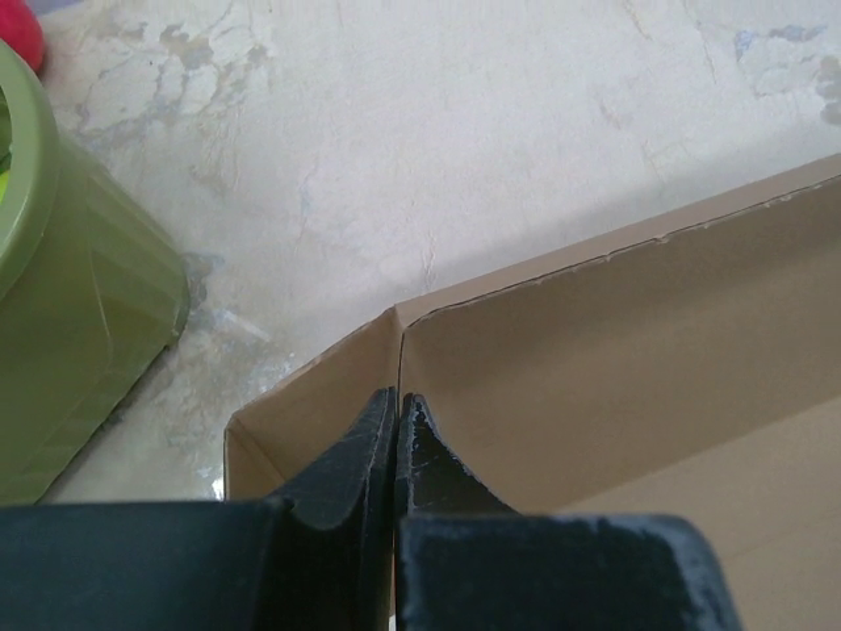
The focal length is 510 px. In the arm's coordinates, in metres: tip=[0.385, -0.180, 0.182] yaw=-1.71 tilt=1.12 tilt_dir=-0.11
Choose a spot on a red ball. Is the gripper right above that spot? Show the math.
Red ball: pixel (28, 46)
Spot straight below the gripper: (424, 435)
Gap right in the image ≈ -0.273 m
Gap up in the image ≈ 0.260 m
Image right, in the arm's axes = (cos(yaw), sin(yaw)) = (cos(-1.71), sin(-1.71)) = (-0.139, -0.990)
Image up, in the arm's axes = (-sin(yaw), cos(yaw)) = (0.990, -0.139)
Move = gap right × image right + gap up × image up = -0.273 × (-0.139, -0.990) + 0.260 × (0.990, -0.139) = (0.295, 0.234) m
New position = tip + move = (0.385, -0.180) + (0.295, 0.234) = (0.680, 0.054) m
Length of the move = √(0.295² + 0.234²) = 0.377 m
Lined up (within 0.02 m)? 0.377 ≥ 0.02, so no
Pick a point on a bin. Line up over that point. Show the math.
Bin: pixel (95, 301)
Spot straight below the gripper: (424, 435)
Gap right in the image ≈ -0.142 m
Gap up in the image ≈ 0.052 m
Image right, in the arm's axes = (cos(yaw), sin(yaw)) = (cos(-1.71), sin(-1.71)) = (-0.139, -0.990)
Image up, in the arm's axes = (-sin(yaw), cos(yaw)) = (0.990, -0.139)
Move = gap right × image right + gap up × image up = -0.142 × (-0.139, -0.990) + 0.052 × (0.990, -0.139) = (0.071, 0.133) m
New position = tip + move = (0.385, -0.180) + (0.071, 0.133) = (0.456, -0.047) m
Length of the move = √(0.071² + 0.133²) = 0.151 m
Lined up before moving (within 0.02 m)? 0.151 ≥ 0.02, so no
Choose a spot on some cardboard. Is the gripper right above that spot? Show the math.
Cardboard: pixel (649, 367)
Spot straight below the gripper: (424, 435)
Gap right in the image ≈ 0.110 m
Gap up in the image ≈ 0.028 m
Image right, in the arm's axes = (cos(yaw), sin(yaw)) = (cos(-1.71), sin(-1.71)) = (-0.139, -0.990)
Image up, in the arm's axes = (-sin(yaw), cos(yaw)) = (0.990, -0.139)
Move = gap right × image right + gap up × image up = 0.110 × (-0.139, -0.990) + 0.028 × (0.990, -0.139) = (0.012, -0.113) m
New position = tip + move = (0.385, -0.180) + (0.012, -0.113) = (0.397, -0.293) m
Length of the move = √(0.012² + (-0.113)²) = 0.114 m
Lined up (within 0.02 m)? 0.114 ≥ 0.02, so no
